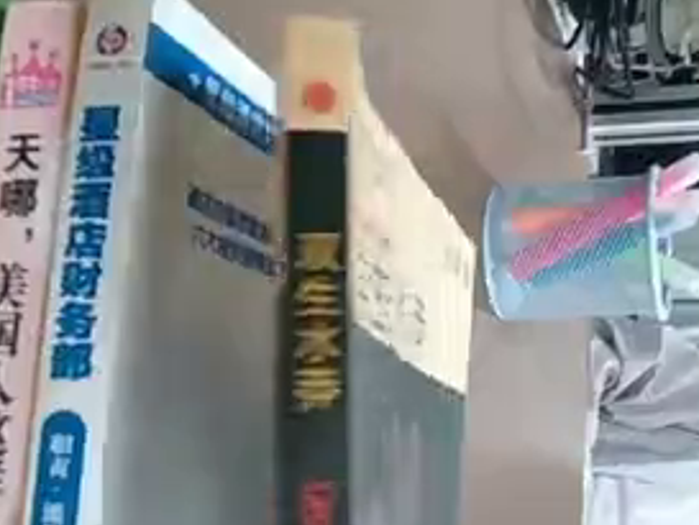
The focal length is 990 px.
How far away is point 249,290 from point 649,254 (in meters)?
0.352

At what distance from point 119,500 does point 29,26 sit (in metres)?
0.090

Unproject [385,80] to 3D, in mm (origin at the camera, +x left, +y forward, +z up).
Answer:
(-16, 424, 77)

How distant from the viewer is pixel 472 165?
542mm

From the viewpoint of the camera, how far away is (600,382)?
124.1 cm

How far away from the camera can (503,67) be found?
24.34 inches

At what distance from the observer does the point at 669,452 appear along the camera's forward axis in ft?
4.180

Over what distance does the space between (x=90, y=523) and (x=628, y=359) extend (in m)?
1.180

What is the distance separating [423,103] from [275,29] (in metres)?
0.150

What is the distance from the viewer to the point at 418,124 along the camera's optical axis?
0.461 m

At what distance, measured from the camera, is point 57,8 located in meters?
0.195

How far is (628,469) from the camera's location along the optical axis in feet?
4.158

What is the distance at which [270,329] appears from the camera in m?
0.224

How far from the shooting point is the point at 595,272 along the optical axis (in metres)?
0.537

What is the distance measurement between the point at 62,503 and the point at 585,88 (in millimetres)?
787

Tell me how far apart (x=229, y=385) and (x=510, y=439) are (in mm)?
419

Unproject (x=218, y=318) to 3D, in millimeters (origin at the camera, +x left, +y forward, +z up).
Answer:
(26, 205, -12)

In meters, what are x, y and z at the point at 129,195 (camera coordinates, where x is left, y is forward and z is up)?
(0.038, 0.181, 0.012)

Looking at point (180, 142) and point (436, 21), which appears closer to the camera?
point (180, 142)
